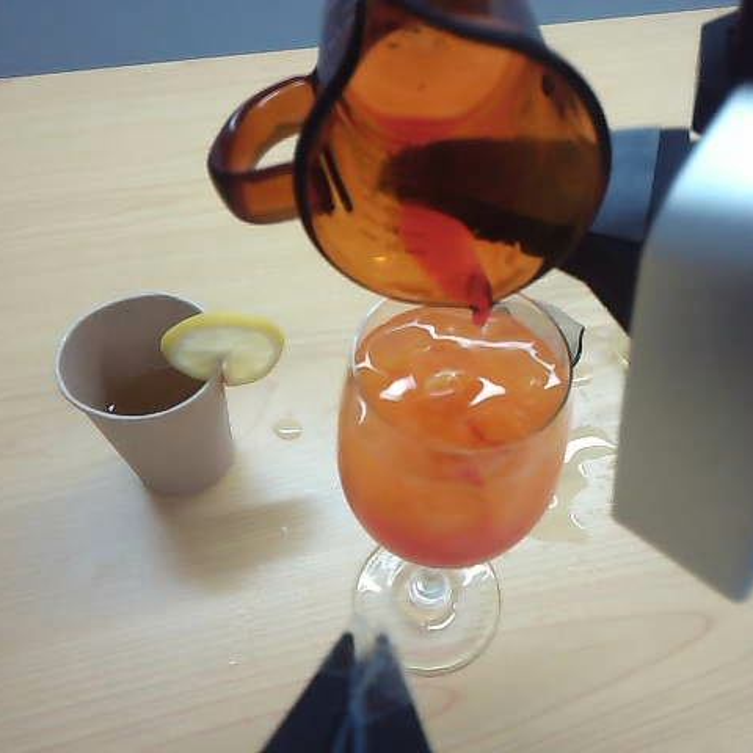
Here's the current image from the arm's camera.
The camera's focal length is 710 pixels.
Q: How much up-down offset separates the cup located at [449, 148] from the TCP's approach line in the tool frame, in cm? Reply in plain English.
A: Around 5.0cm up, I think.
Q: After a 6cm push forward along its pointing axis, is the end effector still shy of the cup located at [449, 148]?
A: Yes.
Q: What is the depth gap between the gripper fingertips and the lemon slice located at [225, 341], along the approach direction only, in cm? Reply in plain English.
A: About 22.5cm, forward only.
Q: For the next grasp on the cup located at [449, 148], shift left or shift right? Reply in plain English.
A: Right, as far as I can tell.
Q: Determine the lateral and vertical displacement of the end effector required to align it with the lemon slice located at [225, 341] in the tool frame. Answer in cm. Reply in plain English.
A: Shift 8.6cm left and 6.2cm down.
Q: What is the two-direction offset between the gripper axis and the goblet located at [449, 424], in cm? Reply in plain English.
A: The gripper should go 1.4cm right and 3.0cm down.
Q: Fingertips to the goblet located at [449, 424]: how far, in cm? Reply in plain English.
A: I estimate 11.0cm.
